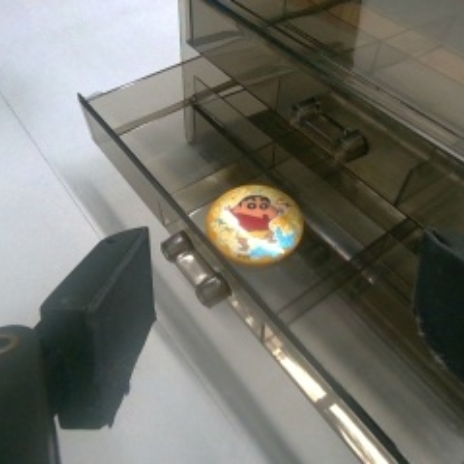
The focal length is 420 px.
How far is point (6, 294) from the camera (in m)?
0.206
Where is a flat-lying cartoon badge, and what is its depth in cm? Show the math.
Position in the image: (254, 215)
Edges: (207, 225), (302, 225)
Size in the image = 302 − 207 = 95 px
Real size ≈ 4.2 cm
Depth = focal length × real size / size in the image = 420 × 4.2 / 95 = 18.6 cm
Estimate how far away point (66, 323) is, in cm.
6.7
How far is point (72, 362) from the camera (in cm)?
6.8
